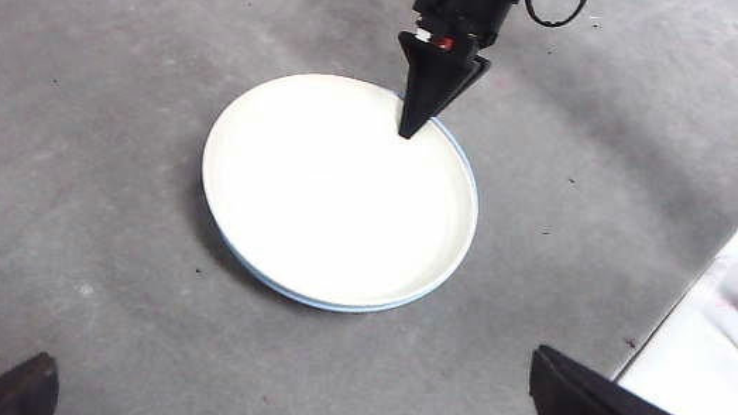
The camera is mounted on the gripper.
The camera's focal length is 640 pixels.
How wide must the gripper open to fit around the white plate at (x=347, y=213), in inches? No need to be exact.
Roughly 8 inches.
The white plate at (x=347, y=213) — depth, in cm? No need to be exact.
Roughly 50 centimeters.
